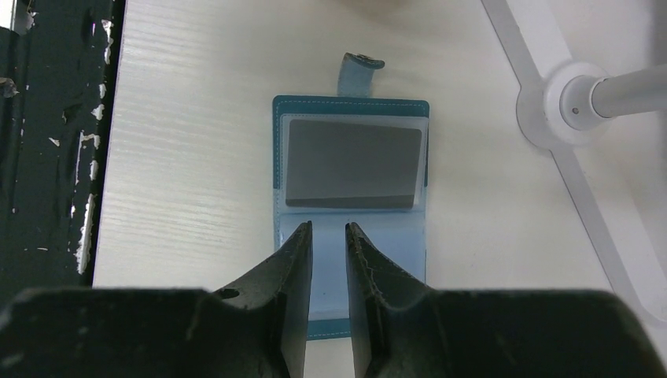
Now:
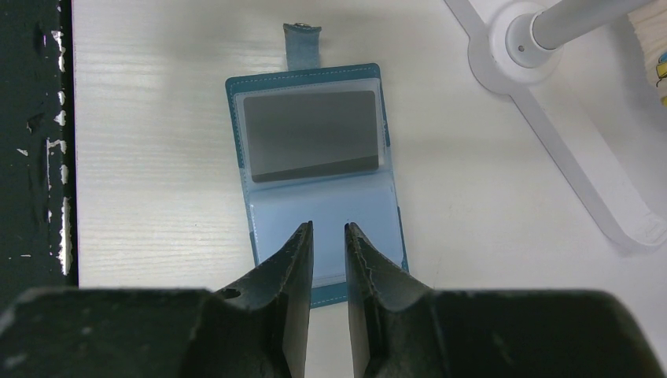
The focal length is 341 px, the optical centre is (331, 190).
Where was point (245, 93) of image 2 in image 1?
[293, 114]
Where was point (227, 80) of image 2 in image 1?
[275, 97]
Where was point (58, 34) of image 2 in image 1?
[108, 24]
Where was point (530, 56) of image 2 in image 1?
[582, 119]
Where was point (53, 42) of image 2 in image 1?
[102, 32]
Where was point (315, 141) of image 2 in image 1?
[354, 173]
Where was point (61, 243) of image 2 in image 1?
[81, 241]
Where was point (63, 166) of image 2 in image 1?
[93, 162]
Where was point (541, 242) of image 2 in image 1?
hidden
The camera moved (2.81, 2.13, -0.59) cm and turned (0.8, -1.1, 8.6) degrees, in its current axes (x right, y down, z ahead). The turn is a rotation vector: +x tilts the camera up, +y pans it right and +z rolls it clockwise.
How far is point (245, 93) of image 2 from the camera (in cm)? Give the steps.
In image 1: (293, 114)
Lens distortion: small
Without the rotation = (293, 114) rotated by (-0.8, 1.1, -8.6) degrees = (289, 125)
Shift in x = 289 - 245 = 44 px
Pixels from centre = 289 - 331 = -42 px
Depth = (focal length × move right - pixels from centre × move ahead) / shift = (341 × 2.81 - (-42) × (-0.59)) / 44 = (958.21 - 24.78) / 44 = 933.43 / 44 = 21.2 cm
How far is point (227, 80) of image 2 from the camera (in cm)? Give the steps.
In image 1: (275, 97)
Lens distortion: small
Without the rotation = (275, 97) rotated by (-0.8, 1.1, -8.6) degrees = (269, 111)
Shift in x = 269 - 227 = 42 px
Pixels from centre = 269 - 331 = -62 px
Depth = (focal length × move right - pixels from centre × move ahead) / shift = (341 × 2.81 - (-62) × (-0.59)) / 42 = (958.21 - 36.58) / 42 = 921.63 / 42 = 21.9 cm
